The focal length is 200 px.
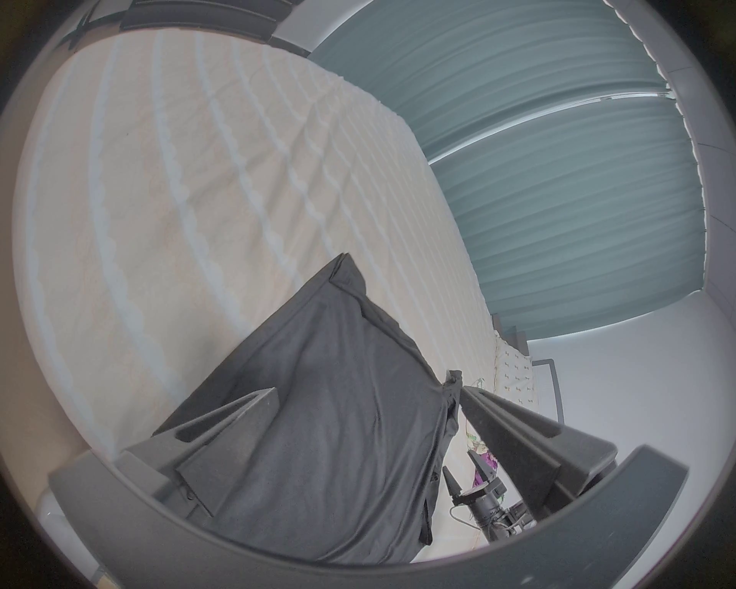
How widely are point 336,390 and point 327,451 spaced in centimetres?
7.1

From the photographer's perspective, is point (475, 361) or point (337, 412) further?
point (475, 361)

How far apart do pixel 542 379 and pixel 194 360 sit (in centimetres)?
188.2

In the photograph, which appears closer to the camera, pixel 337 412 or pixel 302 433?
pixel 302 433

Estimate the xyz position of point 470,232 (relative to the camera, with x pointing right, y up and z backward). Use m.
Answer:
(0.803, 0.481, -1.415)

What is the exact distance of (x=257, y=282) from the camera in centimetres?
17.9

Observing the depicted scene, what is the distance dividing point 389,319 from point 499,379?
121.2 centimetres

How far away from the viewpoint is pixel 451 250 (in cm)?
82.4

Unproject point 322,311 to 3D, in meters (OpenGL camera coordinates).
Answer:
(-0.052, -0.019, -0.224)

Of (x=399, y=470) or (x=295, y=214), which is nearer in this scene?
(x=295, y=214)

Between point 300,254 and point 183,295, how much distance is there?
130mm

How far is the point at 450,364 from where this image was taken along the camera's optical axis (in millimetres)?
512

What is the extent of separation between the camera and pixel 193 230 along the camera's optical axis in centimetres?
13.7

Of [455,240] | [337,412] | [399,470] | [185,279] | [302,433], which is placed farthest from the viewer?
[455,240]

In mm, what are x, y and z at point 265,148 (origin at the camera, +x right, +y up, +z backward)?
(-135, 194, -209)

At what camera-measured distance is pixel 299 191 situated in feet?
0.79

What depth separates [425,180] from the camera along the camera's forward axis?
81.9 cm

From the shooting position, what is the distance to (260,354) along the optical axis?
0.16m

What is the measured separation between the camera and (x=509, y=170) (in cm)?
104.9

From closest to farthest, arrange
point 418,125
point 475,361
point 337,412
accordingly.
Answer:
point 337,412
point 475,361
point 418,125

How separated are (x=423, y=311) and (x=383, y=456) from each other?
299 millimetres

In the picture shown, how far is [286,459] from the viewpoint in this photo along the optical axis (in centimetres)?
14.8

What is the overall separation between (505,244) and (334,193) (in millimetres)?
1529
